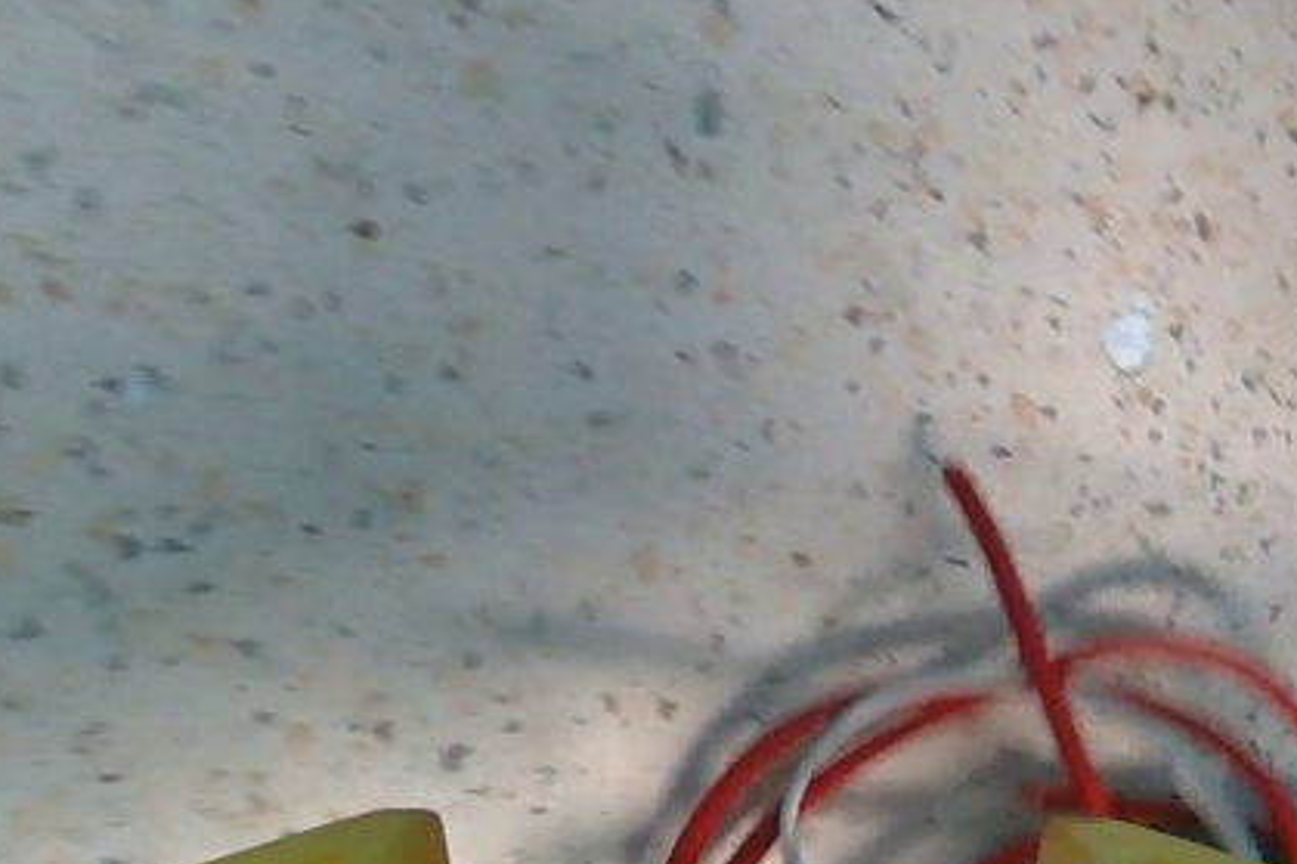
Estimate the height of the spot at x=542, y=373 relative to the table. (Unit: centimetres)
0.0 cm

